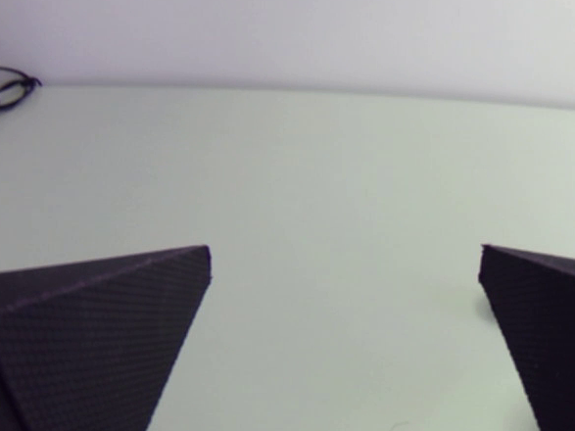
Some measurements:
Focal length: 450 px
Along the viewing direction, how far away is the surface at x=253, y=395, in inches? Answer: 14.0
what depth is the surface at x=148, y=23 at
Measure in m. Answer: 0.622
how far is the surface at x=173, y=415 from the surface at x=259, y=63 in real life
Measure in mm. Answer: 534
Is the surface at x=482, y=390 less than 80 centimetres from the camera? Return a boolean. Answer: True
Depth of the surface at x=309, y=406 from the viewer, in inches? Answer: 13.8
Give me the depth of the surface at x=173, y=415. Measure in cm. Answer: 33.6
